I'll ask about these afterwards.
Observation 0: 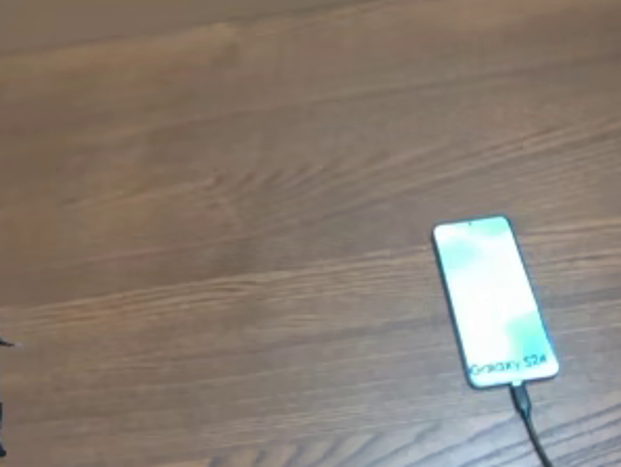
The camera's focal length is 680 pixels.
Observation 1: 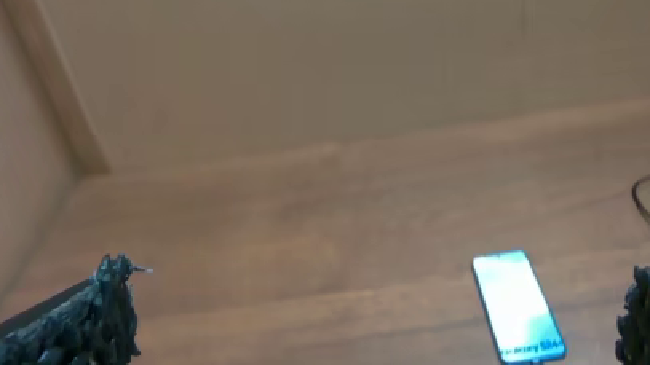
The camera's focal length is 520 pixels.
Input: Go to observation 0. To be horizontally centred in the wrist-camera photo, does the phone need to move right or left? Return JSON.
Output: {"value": "left"}
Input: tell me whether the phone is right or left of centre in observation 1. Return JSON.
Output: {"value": "right"}
